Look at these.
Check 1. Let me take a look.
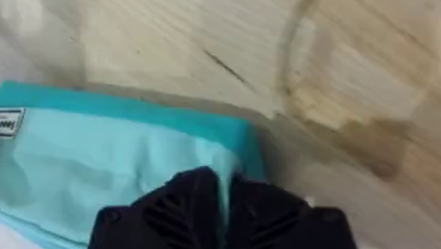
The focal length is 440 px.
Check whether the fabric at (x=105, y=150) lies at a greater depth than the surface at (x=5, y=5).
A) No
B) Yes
A)
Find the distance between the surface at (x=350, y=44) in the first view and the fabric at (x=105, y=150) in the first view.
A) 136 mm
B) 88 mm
A)
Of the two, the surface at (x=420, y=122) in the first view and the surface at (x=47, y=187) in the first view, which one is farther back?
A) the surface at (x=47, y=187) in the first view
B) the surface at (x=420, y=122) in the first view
A)
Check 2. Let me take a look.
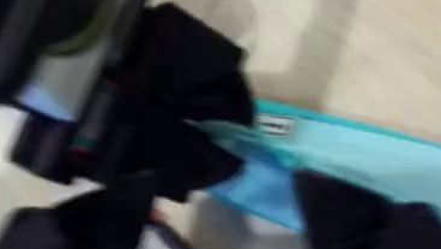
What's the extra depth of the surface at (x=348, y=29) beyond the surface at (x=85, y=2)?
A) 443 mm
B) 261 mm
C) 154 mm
B)
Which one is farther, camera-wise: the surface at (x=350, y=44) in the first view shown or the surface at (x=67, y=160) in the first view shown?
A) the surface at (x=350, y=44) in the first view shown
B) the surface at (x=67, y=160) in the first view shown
B)
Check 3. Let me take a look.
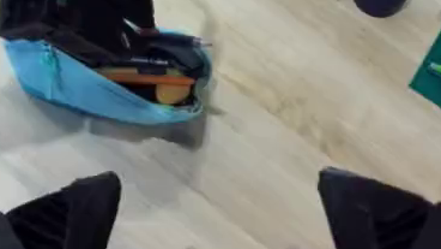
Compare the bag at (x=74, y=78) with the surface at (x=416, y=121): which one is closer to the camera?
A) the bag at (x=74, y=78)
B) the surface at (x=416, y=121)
A)
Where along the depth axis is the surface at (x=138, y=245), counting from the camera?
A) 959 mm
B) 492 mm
B)
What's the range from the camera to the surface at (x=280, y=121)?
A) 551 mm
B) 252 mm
A)
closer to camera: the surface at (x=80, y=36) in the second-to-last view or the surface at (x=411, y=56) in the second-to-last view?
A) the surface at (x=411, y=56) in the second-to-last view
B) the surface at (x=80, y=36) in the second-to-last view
B)
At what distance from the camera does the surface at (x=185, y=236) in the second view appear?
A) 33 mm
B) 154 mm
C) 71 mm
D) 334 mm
D)
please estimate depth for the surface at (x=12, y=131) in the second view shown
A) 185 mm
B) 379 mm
B)
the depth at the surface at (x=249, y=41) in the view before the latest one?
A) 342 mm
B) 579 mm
A)
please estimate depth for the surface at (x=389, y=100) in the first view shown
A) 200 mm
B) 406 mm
A)
